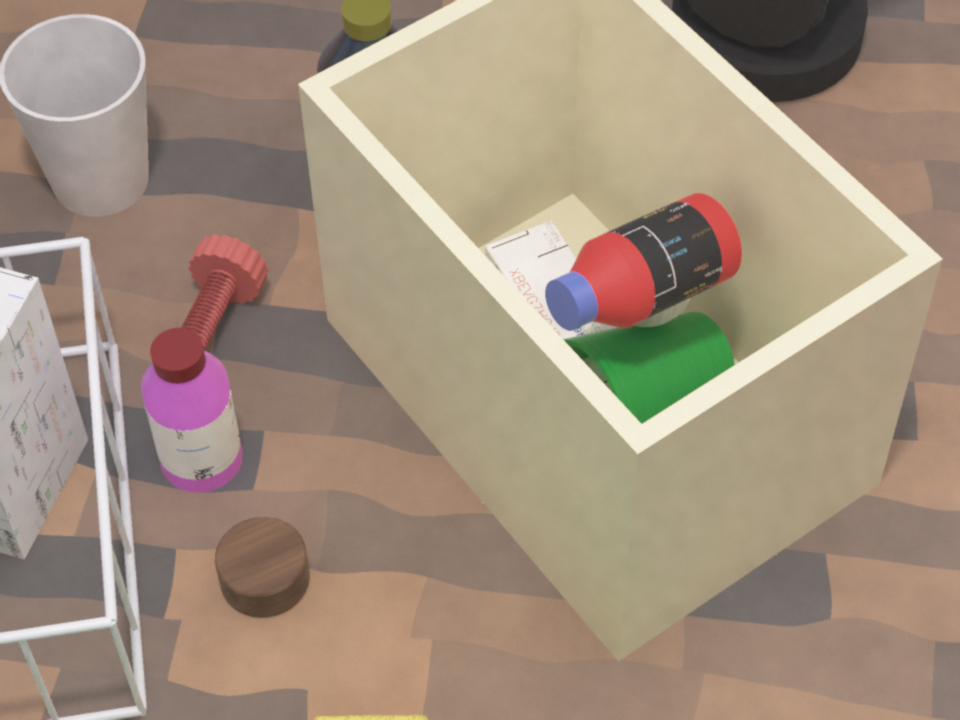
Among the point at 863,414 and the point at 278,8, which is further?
the point at 278,8

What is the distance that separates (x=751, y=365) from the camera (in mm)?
1021

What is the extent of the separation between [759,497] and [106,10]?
2.080 ft

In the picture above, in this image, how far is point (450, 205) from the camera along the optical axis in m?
1.287

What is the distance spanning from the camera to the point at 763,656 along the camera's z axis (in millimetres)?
1173

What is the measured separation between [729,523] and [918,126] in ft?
1.319

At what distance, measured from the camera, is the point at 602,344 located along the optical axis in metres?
1.194

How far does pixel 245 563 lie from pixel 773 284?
0.346m

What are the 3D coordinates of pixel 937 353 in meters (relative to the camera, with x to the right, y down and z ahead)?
(0.288, -0.004, 1.293)

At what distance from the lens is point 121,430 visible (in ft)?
4.132

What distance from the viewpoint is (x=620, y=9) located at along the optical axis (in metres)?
1.185

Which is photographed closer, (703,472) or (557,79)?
(703,472)

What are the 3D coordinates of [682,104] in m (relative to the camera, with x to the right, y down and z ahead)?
(0.116, -0.147, 1.181)

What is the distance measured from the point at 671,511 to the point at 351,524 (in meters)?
0.238

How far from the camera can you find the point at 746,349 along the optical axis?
1.269 m

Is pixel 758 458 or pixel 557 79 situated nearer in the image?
pixel 758 458

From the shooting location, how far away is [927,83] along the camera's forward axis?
1.424 metres
